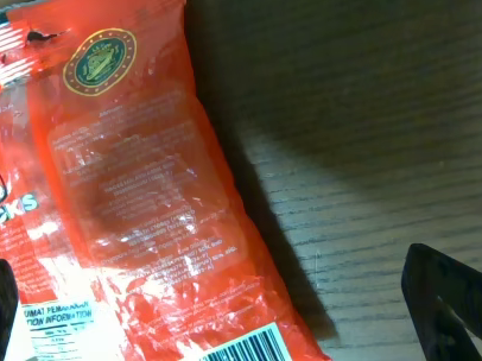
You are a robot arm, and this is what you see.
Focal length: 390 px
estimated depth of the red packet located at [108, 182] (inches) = 5.0
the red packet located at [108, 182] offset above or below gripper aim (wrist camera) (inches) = up: 0.3
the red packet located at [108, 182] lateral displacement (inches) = left: 1.2
